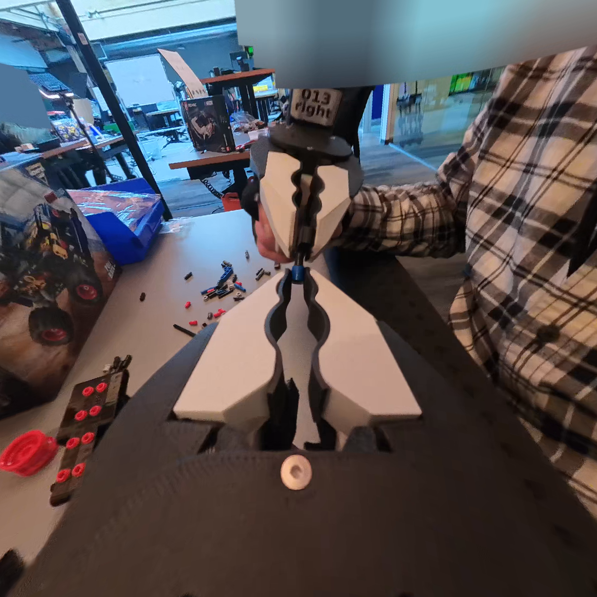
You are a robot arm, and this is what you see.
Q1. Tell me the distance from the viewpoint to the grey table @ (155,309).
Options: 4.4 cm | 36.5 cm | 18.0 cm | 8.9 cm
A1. 36.5 cm

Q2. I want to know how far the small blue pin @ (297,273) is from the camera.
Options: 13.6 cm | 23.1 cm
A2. 13.6 cm

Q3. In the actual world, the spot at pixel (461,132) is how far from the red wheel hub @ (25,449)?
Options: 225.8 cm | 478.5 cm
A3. 478.5 cm

